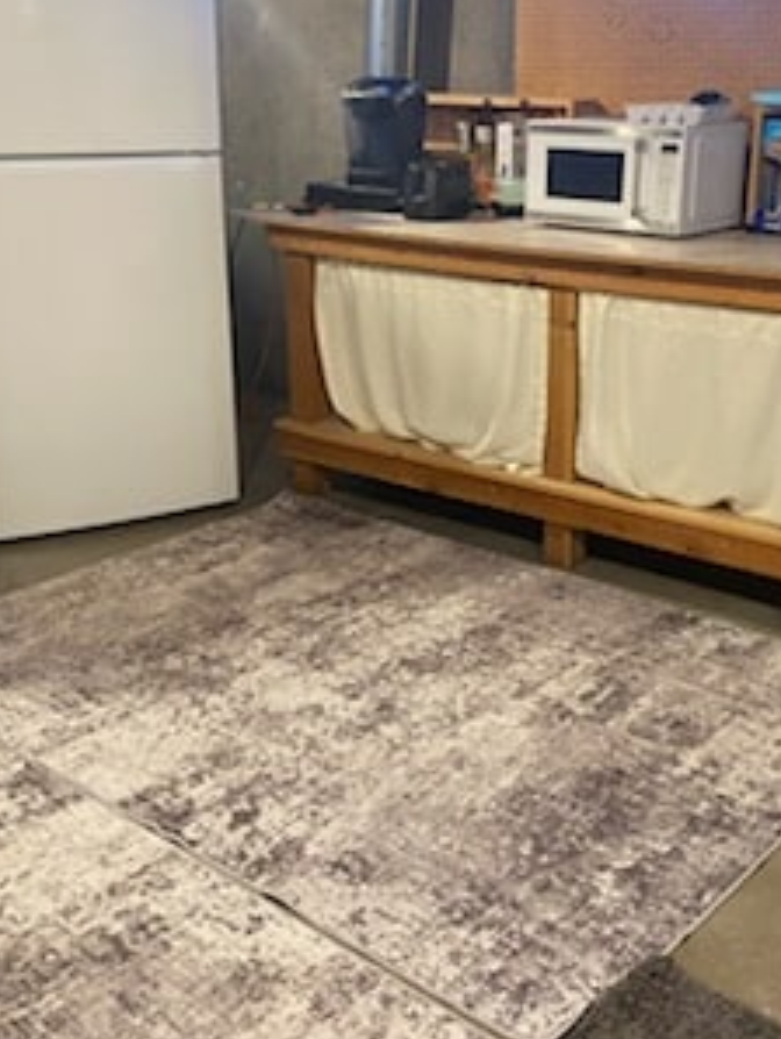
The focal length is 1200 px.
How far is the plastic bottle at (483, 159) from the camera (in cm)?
412.9
